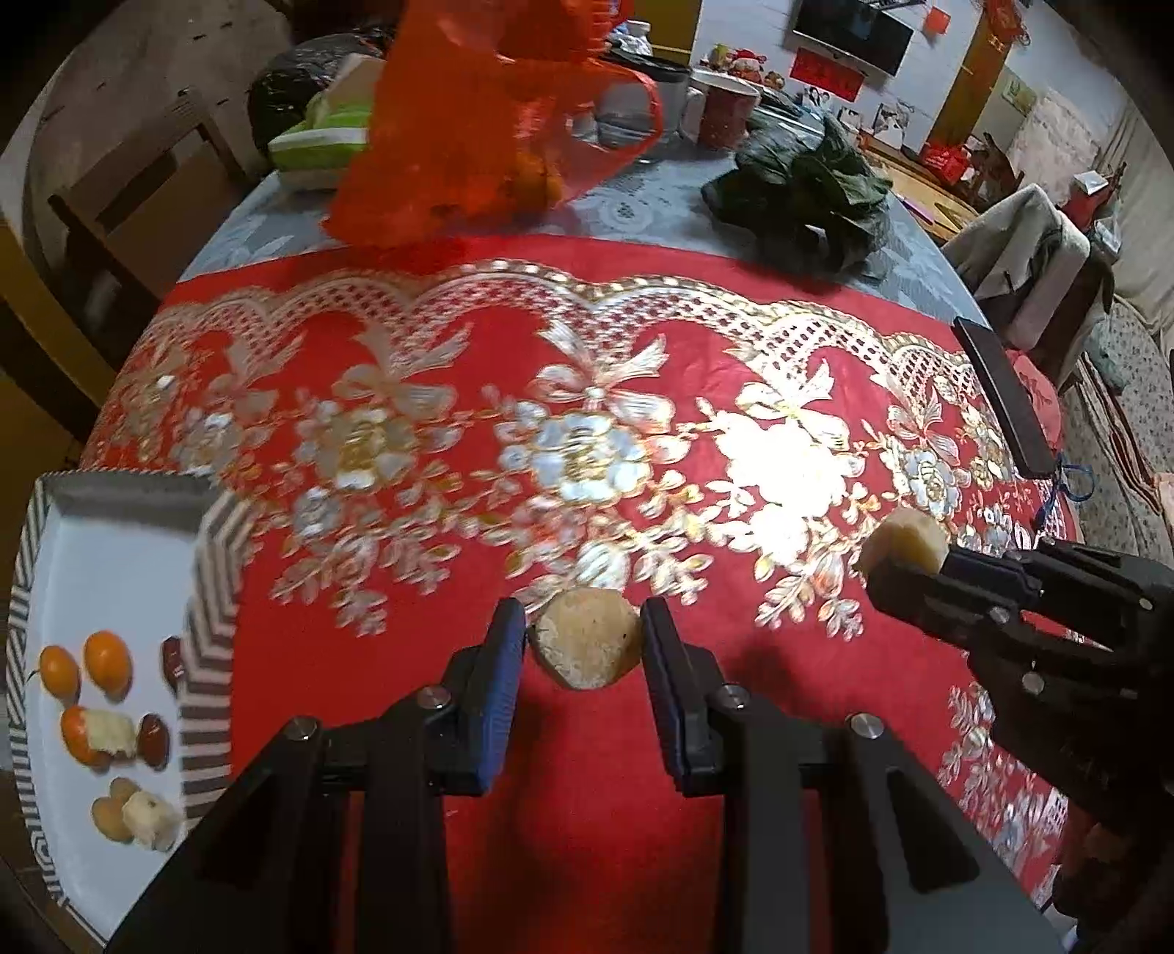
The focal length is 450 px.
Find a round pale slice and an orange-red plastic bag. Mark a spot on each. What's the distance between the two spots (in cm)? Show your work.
Round pale slice: at (585, 637), depth ≈ 11.0 cm
Orange-red plastic bag: at (438, 157), depth ≈ 20.0 cm
Difference across the image ≈ 24.9 cm
Depth difference = 20.0 - 11.0 = 9.0 cm
Straight-line distance = √(difference across the image² + depth difference²) = √(24.9² + 9.0²) = 26.5 cm
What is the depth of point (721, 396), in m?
0.222
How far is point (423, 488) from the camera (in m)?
0.189
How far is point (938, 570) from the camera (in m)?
0.107
